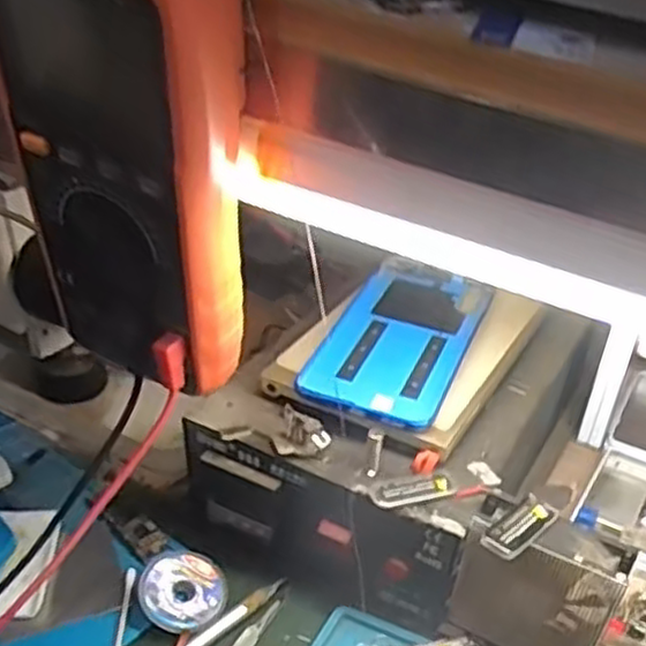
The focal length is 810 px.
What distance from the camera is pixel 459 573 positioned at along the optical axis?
0.41 m

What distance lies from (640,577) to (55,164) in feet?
1.24

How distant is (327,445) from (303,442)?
0.01 m

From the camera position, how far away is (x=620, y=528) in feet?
1.63

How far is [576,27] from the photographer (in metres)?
0.29

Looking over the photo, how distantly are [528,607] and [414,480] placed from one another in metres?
0.09

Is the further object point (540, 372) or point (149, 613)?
point (540, 372)

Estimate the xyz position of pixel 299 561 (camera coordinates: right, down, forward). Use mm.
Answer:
(-13, 134, 441)

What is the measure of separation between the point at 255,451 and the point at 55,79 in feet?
0.65

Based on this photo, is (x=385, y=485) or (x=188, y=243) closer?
(x=188, y=243)

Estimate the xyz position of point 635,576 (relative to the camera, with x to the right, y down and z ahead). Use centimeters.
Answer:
(18.9, 15.3, 45.4)

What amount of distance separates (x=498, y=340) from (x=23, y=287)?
0.871 feet

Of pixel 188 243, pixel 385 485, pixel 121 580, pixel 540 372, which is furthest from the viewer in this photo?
pixel 540 372

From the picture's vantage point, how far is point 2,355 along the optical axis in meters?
0.60

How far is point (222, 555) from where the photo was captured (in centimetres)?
46.4

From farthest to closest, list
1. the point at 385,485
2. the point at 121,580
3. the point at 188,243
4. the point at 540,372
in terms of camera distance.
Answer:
the point at 540,372
the point at 121,580
the point at 385,485
the point at 188,243

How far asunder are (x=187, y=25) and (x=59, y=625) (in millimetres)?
311

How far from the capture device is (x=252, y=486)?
438 mm

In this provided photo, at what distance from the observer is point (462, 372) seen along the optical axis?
45.0 cm

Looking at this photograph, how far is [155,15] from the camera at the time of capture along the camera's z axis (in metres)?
0.28

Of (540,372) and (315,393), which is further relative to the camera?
(540,372)

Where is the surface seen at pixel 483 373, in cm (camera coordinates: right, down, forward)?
(9.2, 3.0, 45.6)

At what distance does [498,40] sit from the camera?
0.28 meters
